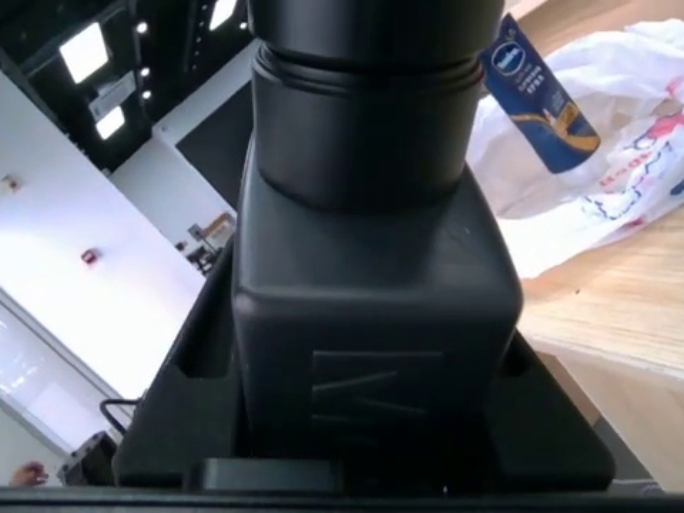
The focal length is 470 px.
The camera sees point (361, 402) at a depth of 3 inches.
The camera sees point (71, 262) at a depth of 140 inches.
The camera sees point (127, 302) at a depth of 141 inches.
